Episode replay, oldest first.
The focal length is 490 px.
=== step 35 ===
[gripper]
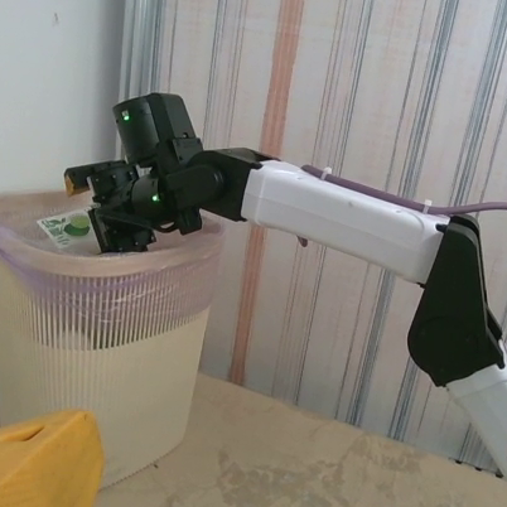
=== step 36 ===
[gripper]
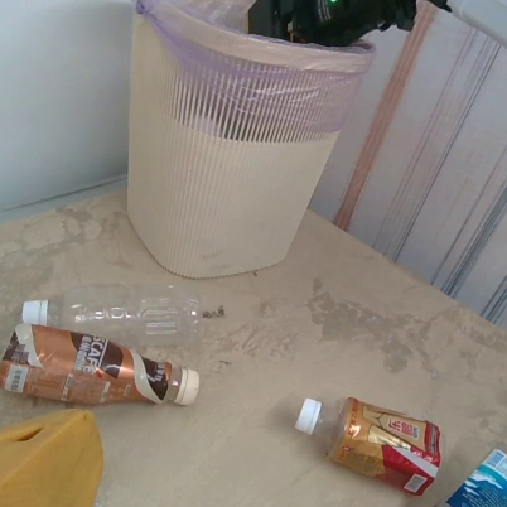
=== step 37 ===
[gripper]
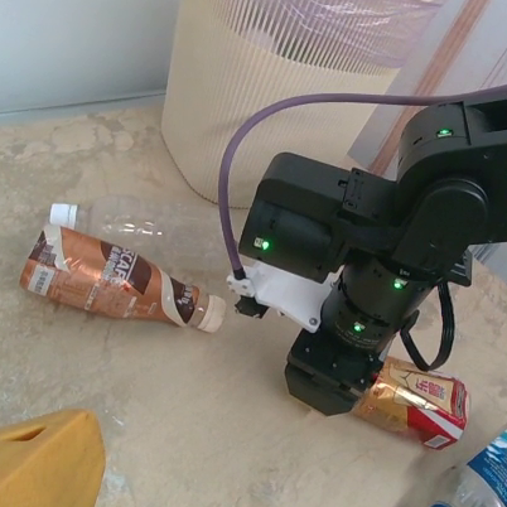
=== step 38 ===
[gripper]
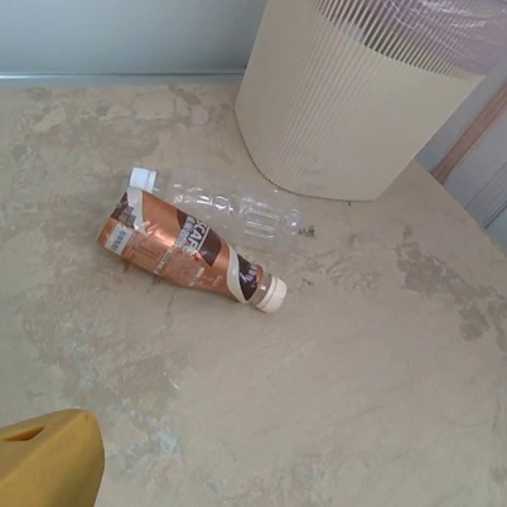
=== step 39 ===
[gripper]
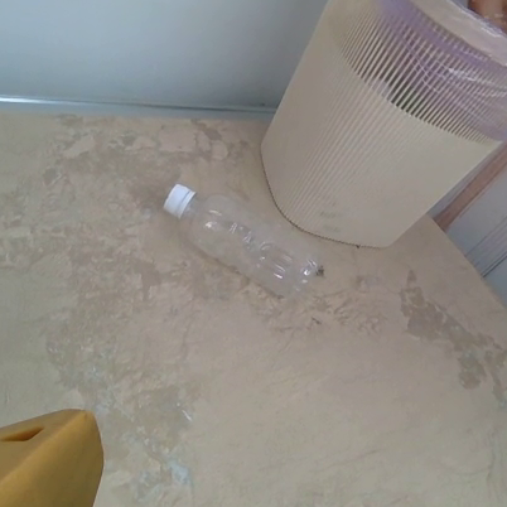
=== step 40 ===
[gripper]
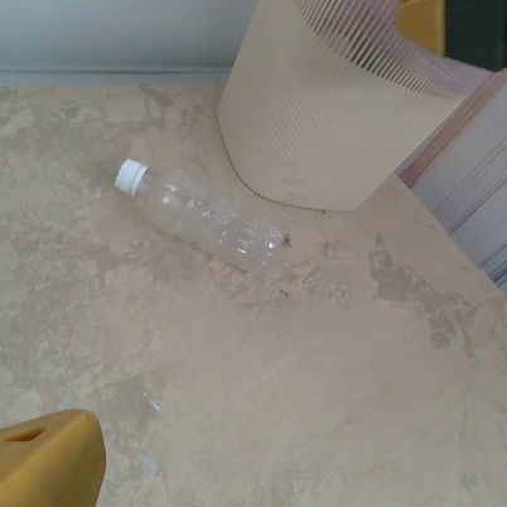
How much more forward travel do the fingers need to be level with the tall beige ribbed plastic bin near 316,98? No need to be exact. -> 43 centimeters
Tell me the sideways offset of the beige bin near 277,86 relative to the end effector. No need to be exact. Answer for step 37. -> Left: 2 centimeters
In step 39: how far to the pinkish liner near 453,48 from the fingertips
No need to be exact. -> 42 centimeters
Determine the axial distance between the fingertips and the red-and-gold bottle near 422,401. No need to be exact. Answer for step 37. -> 25 centimeters
